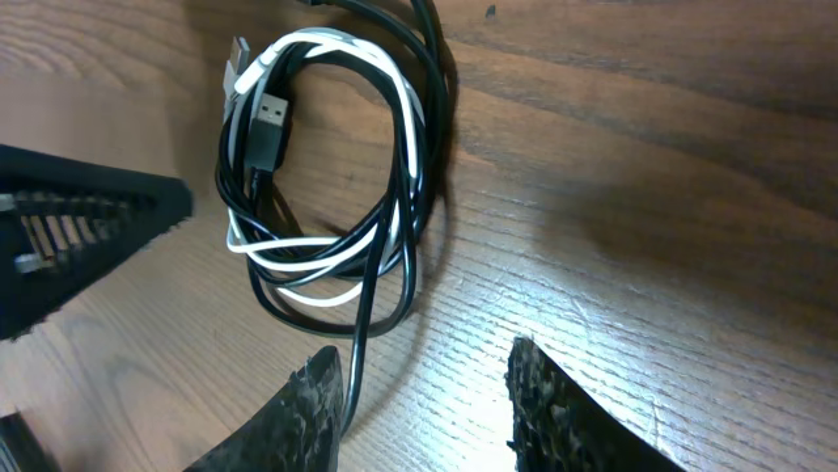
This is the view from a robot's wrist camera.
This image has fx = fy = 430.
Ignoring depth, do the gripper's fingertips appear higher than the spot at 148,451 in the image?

yes

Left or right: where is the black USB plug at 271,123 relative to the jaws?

left

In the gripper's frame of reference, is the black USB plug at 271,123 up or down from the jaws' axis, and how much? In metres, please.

0.038 m up

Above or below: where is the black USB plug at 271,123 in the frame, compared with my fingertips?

above

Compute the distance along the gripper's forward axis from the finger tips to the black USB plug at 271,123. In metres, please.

0.119 m

